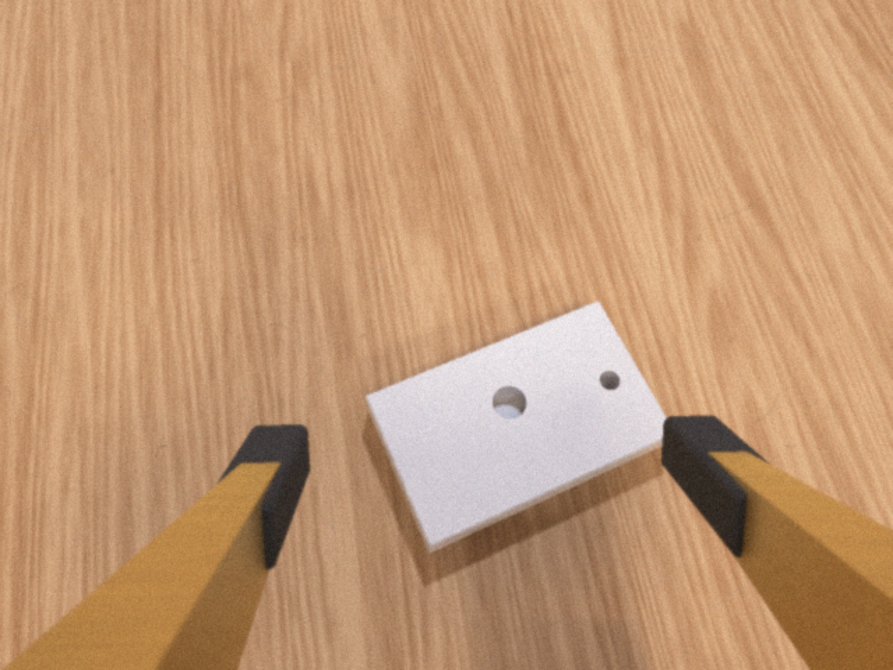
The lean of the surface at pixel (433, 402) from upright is 90 degrees.
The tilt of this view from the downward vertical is 23 degrees.
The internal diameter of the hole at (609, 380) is 0.5 centimeters.
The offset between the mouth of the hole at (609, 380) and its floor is 0.9 centimeters.
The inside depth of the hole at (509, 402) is 0.5 centimeters.
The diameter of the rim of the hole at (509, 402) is 0.9 centimeters.
